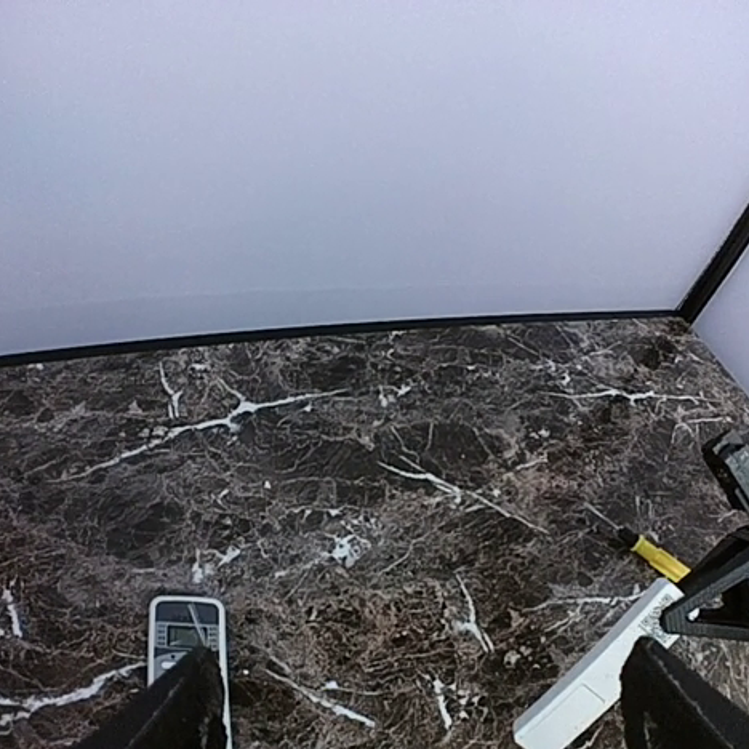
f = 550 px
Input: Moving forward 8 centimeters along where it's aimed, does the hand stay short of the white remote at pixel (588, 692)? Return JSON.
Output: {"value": true}
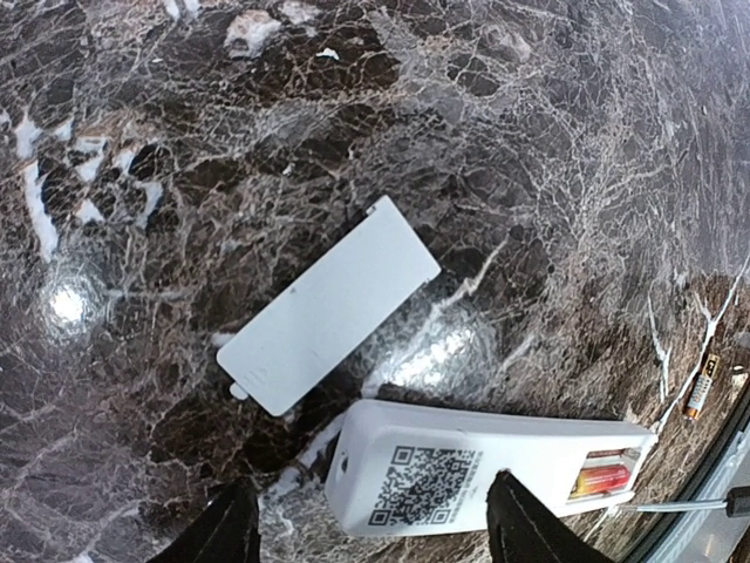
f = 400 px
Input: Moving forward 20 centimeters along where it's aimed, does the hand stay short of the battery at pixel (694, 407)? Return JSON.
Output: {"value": false}
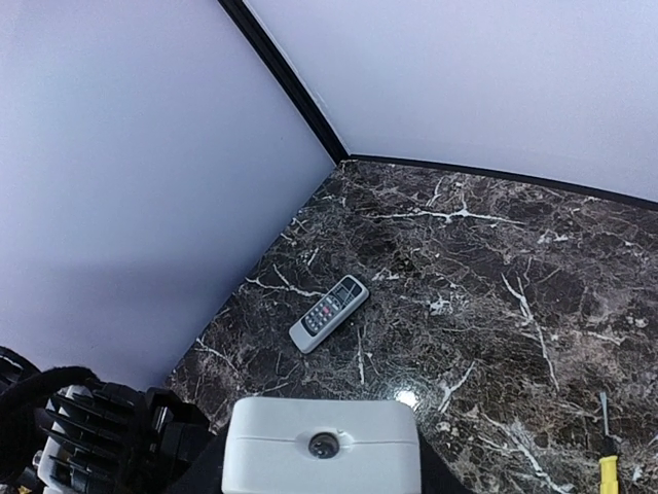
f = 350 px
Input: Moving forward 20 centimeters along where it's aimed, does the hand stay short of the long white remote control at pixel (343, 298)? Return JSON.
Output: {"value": true}
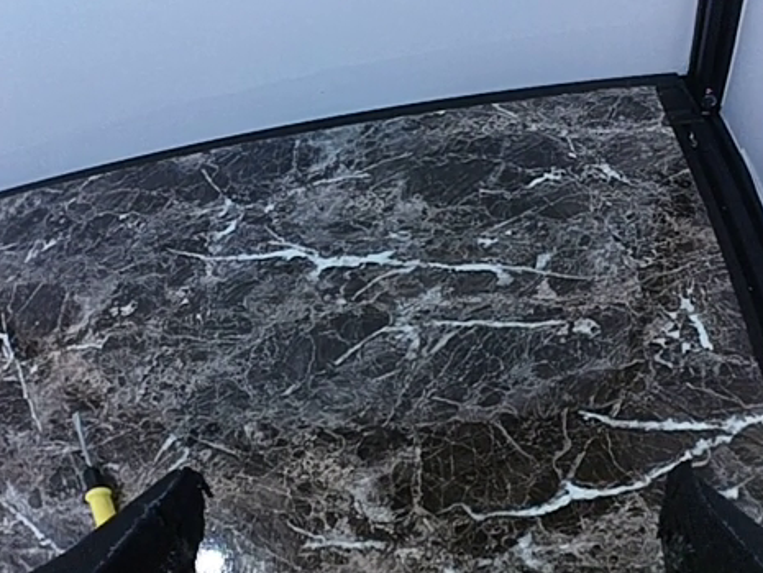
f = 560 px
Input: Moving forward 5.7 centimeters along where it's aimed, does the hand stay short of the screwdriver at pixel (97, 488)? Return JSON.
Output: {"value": true}
